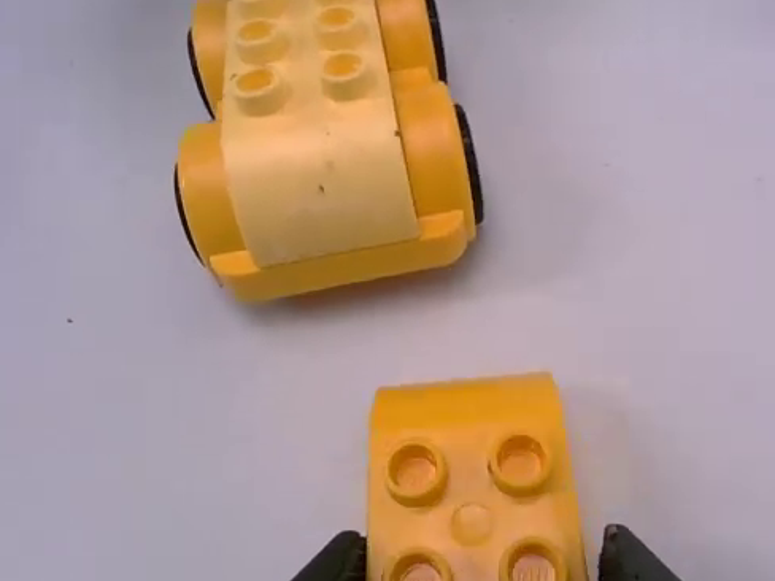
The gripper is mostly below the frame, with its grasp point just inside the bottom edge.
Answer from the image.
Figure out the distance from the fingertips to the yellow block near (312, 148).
Looks like 7.6 centimeters.
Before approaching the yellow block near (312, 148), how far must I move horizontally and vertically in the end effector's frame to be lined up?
It's 3.1 centimeters to the left and 5.4 centimeters up.
